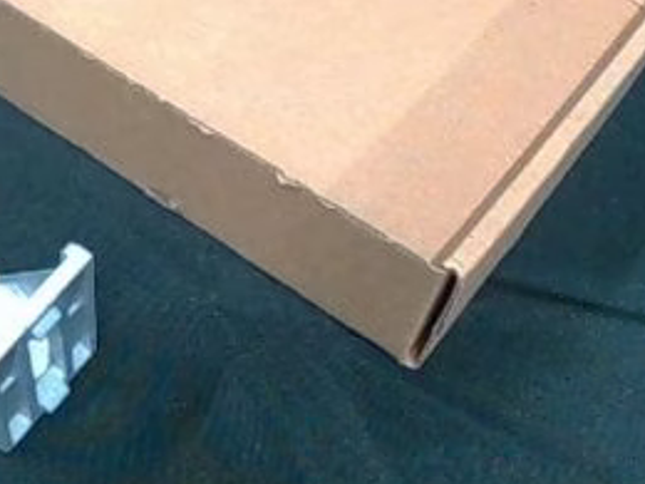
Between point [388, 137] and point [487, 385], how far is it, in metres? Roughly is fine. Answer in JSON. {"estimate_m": 0.08}
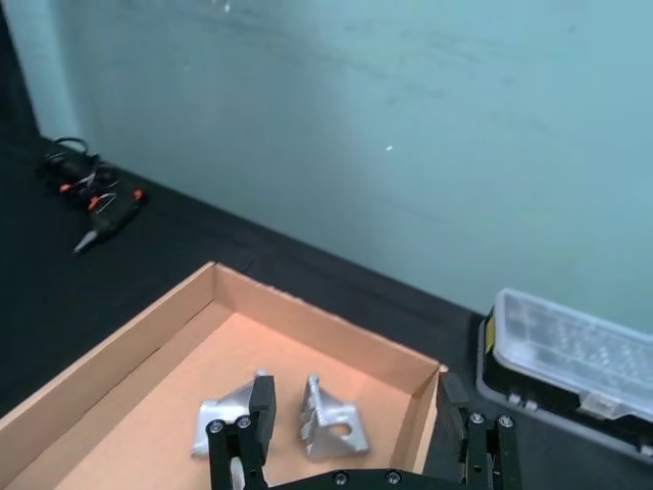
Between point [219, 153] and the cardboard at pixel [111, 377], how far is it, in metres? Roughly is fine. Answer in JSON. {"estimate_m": 0.60}
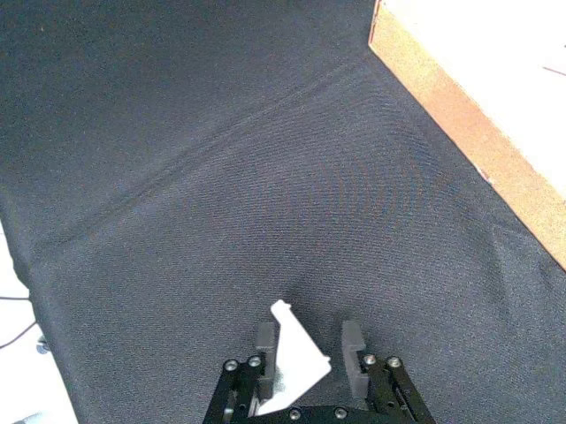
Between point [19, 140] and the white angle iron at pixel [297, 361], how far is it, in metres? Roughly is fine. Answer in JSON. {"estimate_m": 0.23}
